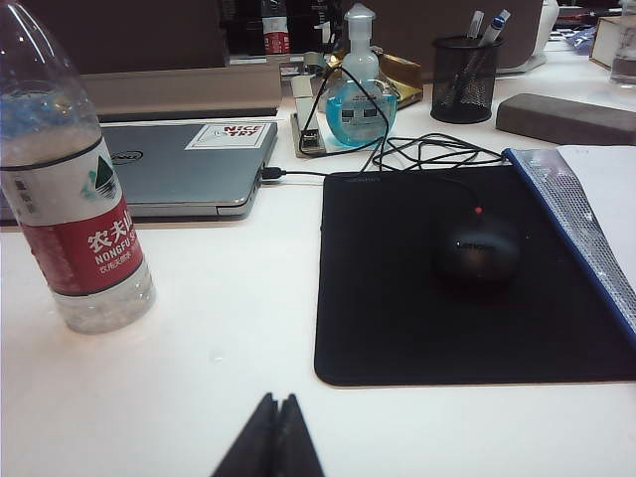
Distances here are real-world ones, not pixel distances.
Could you work out the distance between the point at (79, 453) and the point at (6, 91)?

about 7 in

Which has the larger distance to the camera, the point at (206, 98) or the point at (70, 79)?

the point at (206, 98)

Find which of the point at (201, 240) and the point at (82, 316) lies farther from the camera.

the point at (201, 240)

How far does the point at (79, 453) lie from the point of view of this shot?

about 9 in

Which is the more distant of the point at (423, 137) and the point at (6, 91)?

the point at (423, 137)

Any idea how far the point at (201, 240) is from the point at (82, 316)?

about 5 in

So how far is the point at (423, 137) from the point at (206, 98)?

about 15 in

